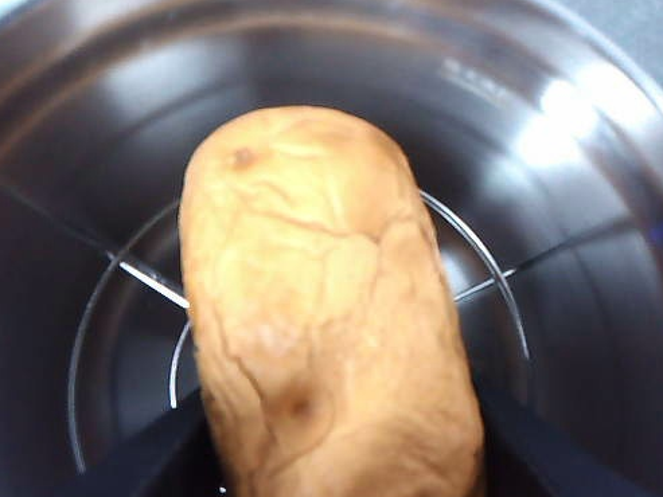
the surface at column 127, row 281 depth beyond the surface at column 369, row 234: 0.051 meters
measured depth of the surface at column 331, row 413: 0.090 meters
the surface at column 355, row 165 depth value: 0.102 meters
